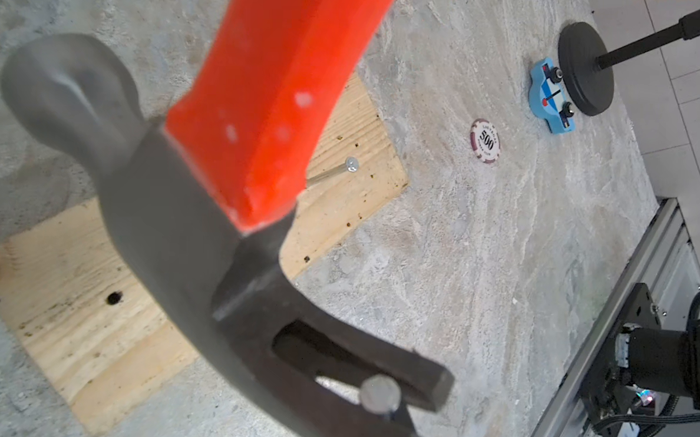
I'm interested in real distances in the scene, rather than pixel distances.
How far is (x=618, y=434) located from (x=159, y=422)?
46.1cm

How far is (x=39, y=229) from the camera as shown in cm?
15.8

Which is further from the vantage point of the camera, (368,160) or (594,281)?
(594,281)

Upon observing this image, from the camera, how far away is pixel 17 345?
18.3 cm

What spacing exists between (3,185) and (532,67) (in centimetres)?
44.8

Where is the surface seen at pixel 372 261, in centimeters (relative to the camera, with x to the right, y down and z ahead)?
(1.7, 2.8, 28.3)

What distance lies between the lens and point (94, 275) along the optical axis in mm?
166

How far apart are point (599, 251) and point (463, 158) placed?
24.5 centimetres

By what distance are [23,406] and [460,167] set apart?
305 millimetres

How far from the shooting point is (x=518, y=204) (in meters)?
0.379

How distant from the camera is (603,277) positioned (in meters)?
0.454

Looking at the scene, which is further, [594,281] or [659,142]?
[659,142]

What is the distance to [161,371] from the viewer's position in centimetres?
17.6

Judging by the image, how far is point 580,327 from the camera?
0.417 metres

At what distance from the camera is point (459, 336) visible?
0.321 metres

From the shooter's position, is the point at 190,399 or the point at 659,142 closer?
the point at 190,399

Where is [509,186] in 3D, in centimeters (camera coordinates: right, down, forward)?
(15.7, -2.9, 37.4)
